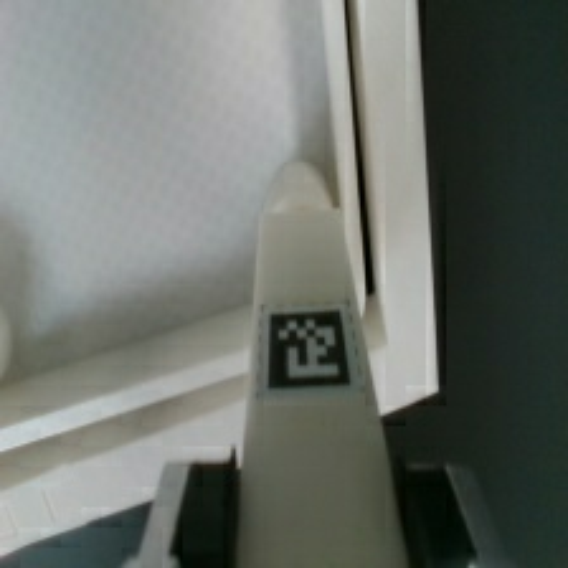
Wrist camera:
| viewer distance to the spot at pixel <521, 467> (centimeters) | 24 |
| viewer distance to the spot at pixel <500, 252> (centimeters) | 21 |
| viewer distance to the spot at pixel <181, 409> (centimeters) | 19 |
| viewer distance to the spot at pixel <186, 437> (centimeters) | 19 |
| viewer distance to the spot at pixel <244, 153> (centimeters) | 19 |
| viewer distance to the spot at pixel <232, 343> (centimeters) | 19 |
